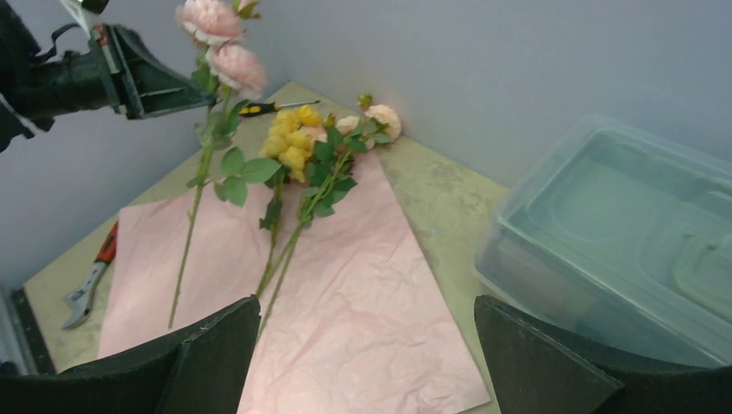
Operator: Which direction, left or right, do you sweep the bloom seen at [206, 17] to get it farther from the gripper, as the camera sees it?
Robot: left
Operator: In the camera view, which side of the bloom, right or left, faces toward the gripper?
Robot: right
